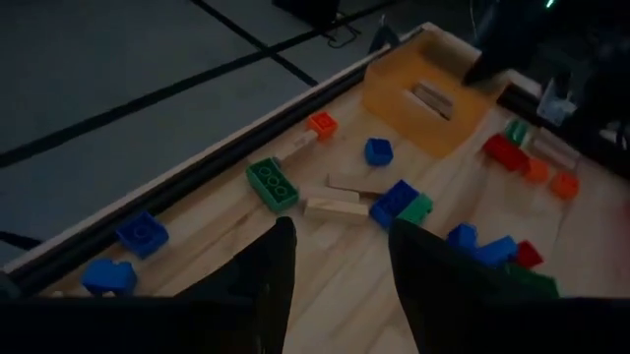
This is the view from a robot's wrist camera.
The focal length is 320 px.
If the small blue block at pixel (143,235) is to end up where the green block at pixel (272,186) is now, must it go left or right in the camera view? Right.
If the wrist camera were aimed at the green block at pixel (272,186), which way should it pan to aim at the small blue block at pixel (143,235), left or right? Left.
